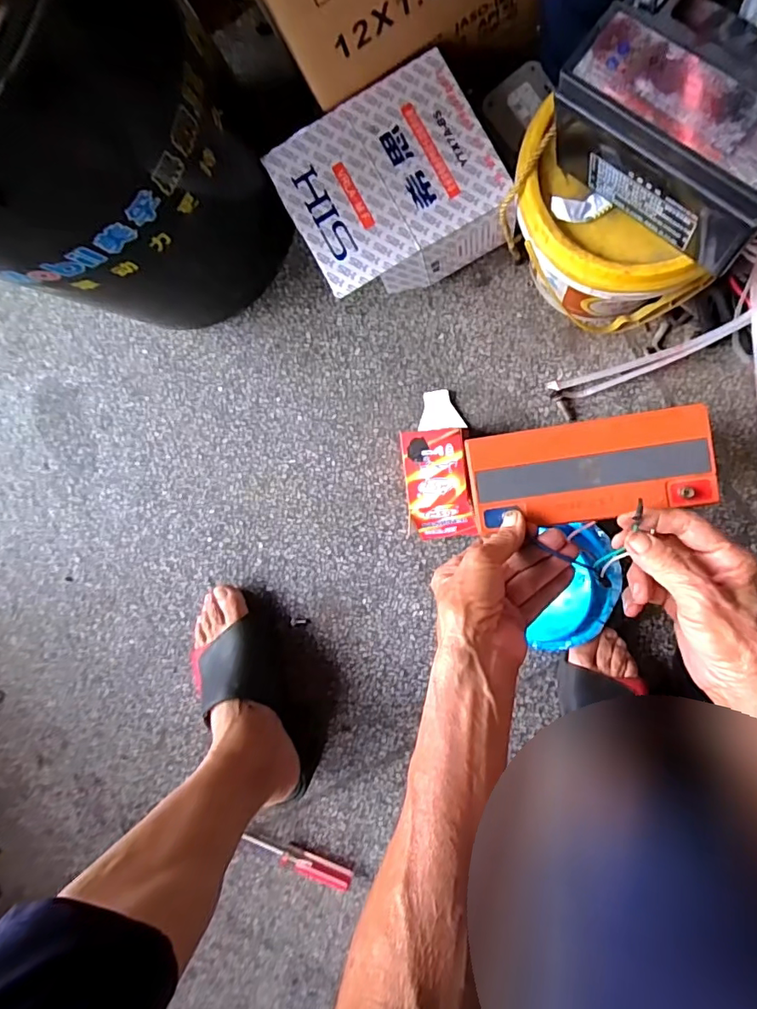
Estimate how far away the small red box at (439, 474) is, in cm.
53.8
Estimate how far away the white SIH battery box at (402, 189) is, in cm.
52.1
